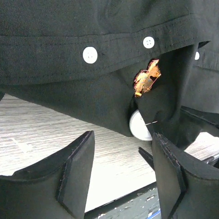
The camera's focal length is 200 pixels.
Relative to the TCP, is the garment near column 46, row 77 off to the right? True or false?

False

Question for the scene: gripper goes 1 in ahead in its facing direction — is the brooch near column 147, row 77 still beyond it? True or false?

True

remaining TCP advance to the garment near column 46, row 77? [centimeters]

1.8 cm

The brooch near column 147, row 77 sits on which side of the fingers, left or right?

Right

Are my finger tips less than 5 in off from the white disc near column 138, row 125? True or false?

True

